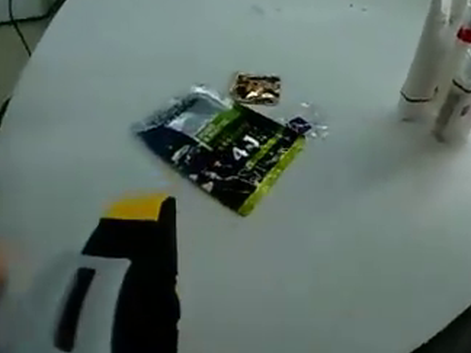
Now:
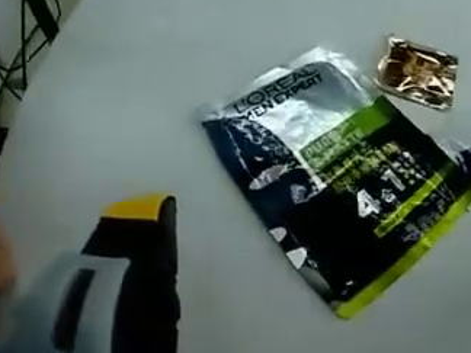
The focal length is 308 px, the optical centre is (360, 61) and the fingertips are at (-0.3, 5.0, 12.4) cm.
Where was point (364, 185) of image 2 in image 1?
[235, 144]
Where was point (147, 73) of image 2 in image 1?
[89, 115]
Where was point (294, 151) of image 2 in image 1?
[192, 137]
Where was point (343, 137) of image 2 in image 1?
[217, 125]
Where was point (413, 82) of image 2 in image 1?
[254, 93]
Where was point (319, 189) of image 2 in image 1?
[210, 151]
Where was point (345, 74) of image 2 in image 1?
[211, 96]
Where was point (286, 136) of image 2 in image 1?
[186, 130]
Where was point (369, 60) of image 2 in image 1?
[225, 87]
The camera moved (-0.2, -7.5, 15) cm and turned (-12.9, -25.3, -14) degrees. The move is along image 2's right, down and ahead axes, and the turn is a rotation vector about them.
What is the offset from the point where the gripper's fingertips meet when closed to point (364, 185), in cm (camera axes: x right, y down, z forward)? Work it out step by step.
Same point in image 1: (235, 144)
Lens distortion: significant, but it mostly cancels in the depth
Corrected for the turn = (235, 144) rotated by (12.9, 25.3, 14) degrees = (371, 55)
Shift in y = 55 - 185 = -130 px
Pixels from centre = 55 - 61 = -6 px
Depth = (focal length × move down - pixels from centre × move ahead) / shift = (308 × (-7.5) - (-6) × 15) / (-130) = (-2310 - (-90)) / (-130) = -2220 / (-130) = 17.1 cm
Right of the camera ≈ 0.2 cm
Down from the camera ≈ 7.3 cm
Offset = (right, down, depth) - fingertips = (0.2, 7.3, 17.1) - (-0.3, 5.0, 12.4) = (0.5, 2.3, 4.7) cm
Would closing now pinch that exact spot? no
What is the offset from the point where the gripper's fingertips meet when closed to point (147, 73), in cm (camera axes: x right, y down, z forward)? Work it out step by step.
Same point in image 1: (89, 115)
Lens distortion: too large to triangulate
Estimated depth ≈ 19.9 cm
Right of the camera ≈ -16.7 cm
Down from the camera ≈ 0.9 cm
Offset = (right, down, depth) - fingertips = (-16.7, 0.9, 19.9) - (-0.3, 5.0, 12.4) = (-16.4, -4.1, 7.5) cm
Would closing now pinch that exact spot? no
